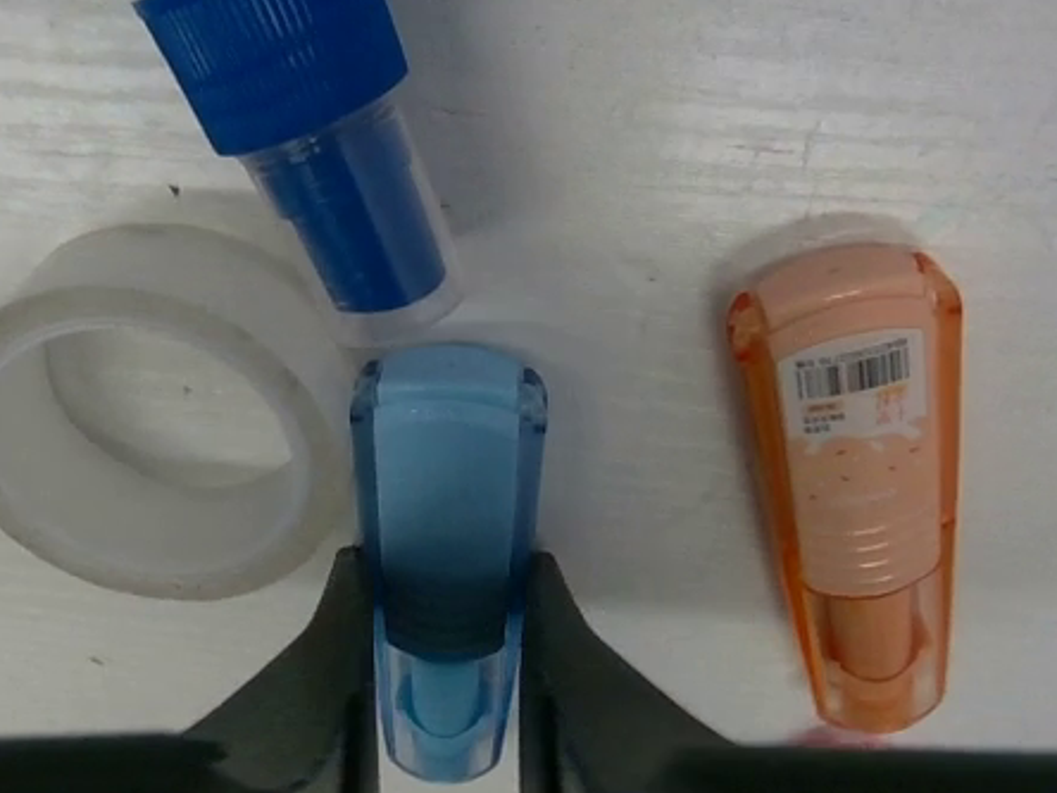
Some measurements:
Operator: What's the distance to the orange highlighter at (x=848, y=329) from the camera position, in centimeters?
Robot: Approximately 11.1 cm.
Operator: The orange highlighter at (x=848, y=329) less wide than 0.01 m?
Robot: No.
